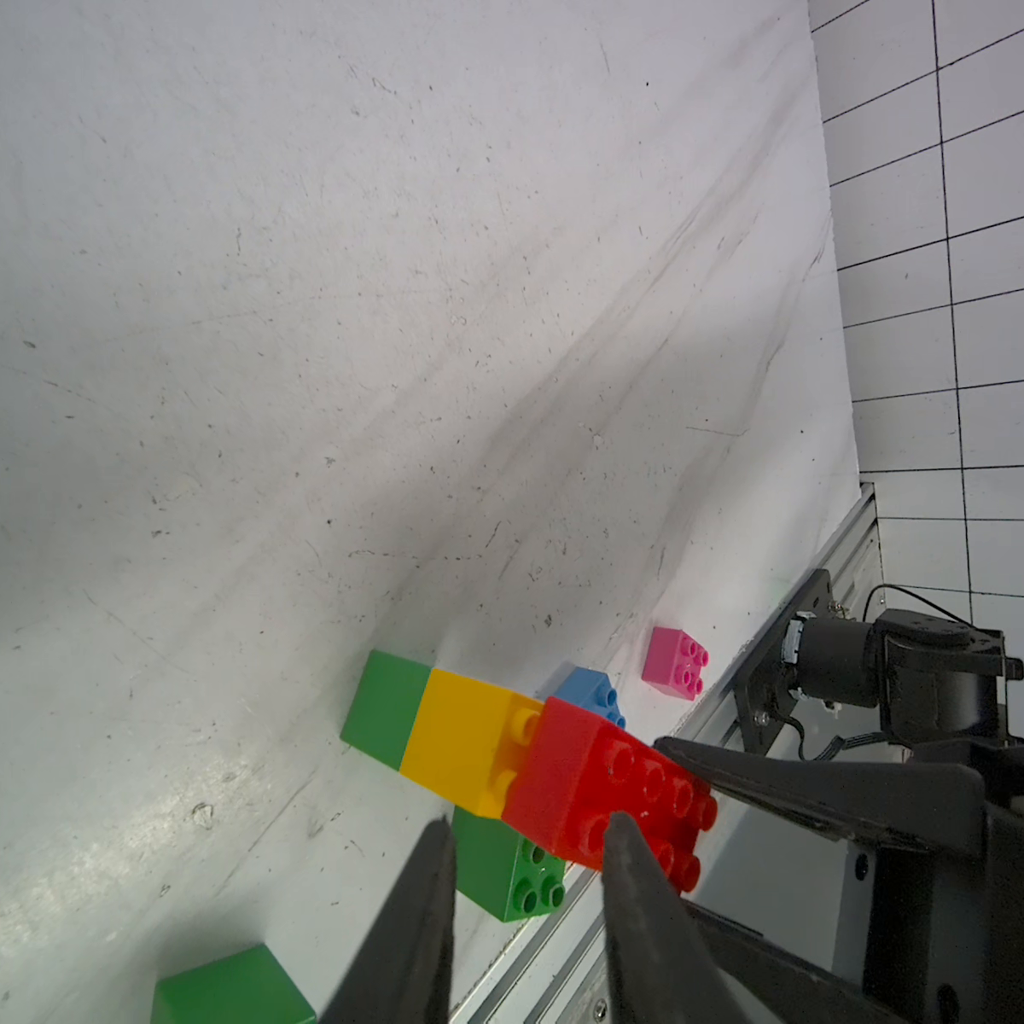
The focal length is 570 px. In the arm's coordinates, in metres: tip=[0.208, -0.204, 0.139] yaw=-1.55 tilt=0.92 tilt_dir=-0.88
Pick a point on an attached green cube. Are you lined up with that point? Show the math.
Attached green cube: at (385, 709)
Where the gripper would land if lowered straight down: (228, 700)
Error right in the picture ≈ 0.042 m
Error up in the picture ≈ -0.006 m
Picture right, in the arm's axes = (cos(yaw), sin(yaw)) = (cos(-1.55), sin(-1.55)) = (0.021, -1.000)
Picture up, in the arm's axes = (-sin(yaw), cos(yaw)) = (1.000, 0.021)
Move = error right × picture right + error up × picture up = 0.042 × (0.021, -1.000) + (-0.006) × (1.000, 0.021) = (-0.005, -0.042) m
Goal = tip + move = (0.208, -0.204) + (-0.005, -0.042) = (0.203, -0.246) m
Distance to move = √((-0.005)² + (-0.042)²) = 0.042 m
Lined up (within 0.02 m)? 0.042 ≥ 0.02, so no
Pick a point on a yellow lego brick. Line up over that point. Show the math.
Yellow lego brick: at (475, 719)
Where the gripper would land if lowered straight down: (228, 700)
Error right in the picture ≈ 0.042 m
Error up in the picture ≈ -0.001 m
Picture right, in the arm's axes = (cos(yaw), sin(yaw)) = (cos(-1.55), sin(-1.55)) = (0.021, -1.000)
Picture up, in the arm's axes = (-sin(yaw), cos(yaw)) = (1.000, 0.021)
Move = error right × picture right + error up × picture up = 0.042 × (0.021, -1.000) + (-0.001) × (1.000, 0.021) = (0.000, -0.042) m
Goal = tip + move = (0.208, -0.204) + (0.000, -0.042) = (0.208, -0.246) m
Distance to move = √(0.000² + (-0.042)²) = 0.042 m
Lined up already (within 0.02 m)? 0.042 ≥ 0.02, so no
